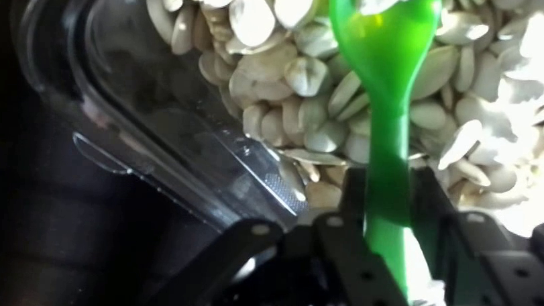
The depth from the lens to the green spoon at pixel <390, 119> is 14.2 centimetres.
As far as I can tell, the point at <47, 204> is 23.5 centimetres from the camera.
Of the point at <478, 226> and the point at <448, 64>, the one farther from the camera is the point at <448, 64>.
